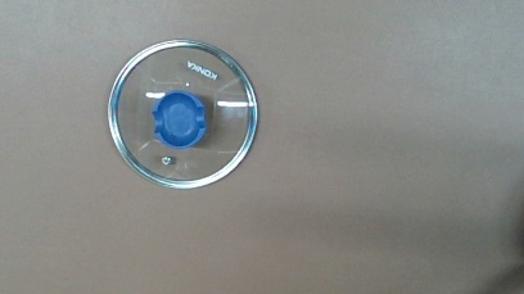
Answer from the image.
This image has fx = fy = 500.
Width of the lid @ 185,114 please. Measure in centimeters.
About 17.3 cm.
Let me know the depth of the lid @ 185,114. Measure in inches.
The camera is 20.7 in from the lid @ 185,114.
